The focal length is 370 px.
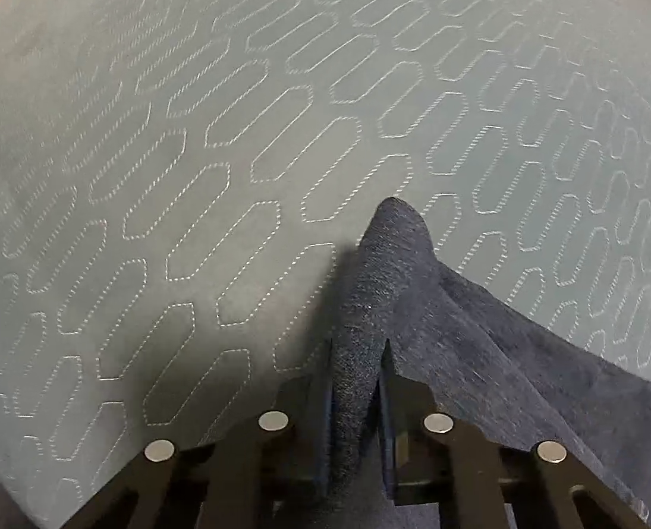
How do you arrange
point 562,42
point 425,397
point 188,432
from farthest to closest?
point 562,42 → point 188,432 → point 425,397

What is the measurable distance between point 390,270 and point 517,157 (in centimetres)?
13.2

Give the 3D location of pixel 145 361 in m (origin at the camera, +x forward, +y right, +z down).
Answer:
(0.157, -0.087, 0.046)

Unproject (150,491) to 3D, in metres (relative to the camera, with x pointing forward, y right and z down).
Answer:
(0.057, -0.036, 0.045)

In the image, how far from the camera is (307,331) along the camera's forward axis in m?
0.167

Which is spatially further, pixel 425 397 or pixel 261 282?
pixel 261 282

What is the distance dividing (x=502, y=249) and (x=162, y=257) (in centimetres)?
17.5

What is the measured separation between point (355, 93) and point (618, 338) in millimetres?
231

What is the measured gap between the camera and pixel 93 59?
18.0cm

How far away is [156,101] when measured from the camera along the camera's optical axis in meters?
0.179

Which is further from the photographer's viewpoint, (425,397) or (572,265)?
(572,265)

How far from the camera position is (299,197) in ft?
0.579

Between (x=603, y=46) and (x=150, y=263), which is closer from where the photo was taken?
(x=150, y=263)

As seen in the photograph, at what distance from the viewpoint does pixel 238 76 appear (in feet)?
0.609

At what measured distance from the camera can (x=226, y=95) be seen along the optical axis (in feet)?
0.601

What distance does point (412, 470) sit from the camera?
0.069 metres

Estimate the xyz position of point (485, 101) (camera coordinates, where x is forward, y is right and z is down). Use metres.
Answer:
(0.203, 0.101, -0.105)

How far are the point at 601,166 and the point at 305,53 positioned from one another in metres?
0.223

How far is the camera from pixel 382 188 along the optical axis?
0.180 meters

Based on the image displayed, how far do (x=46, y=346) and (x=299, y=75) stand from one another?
0.675 ft

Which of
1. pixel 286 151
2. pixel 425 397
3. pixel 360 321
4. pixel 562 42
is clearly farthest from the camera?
pixel 562 42

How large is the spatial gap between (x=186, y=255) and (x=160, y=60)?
4.93 inches

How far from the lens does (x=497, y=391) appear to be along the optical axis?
154mm
